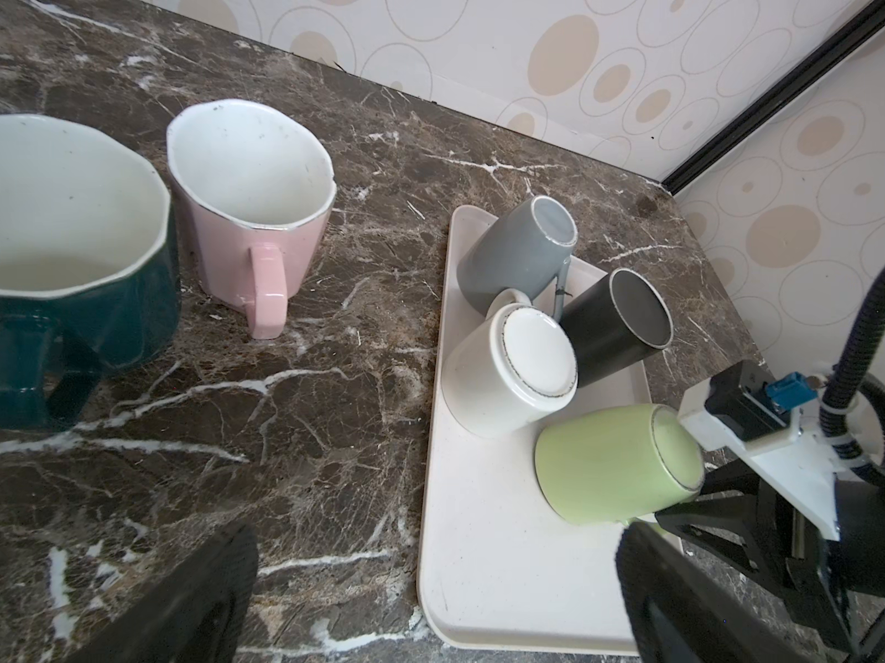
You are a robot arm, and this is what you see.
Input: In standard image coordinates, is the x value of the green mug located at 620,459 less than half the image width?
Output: No.
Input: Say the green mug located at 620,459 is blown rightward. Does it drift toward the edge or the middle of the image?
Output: The edge.
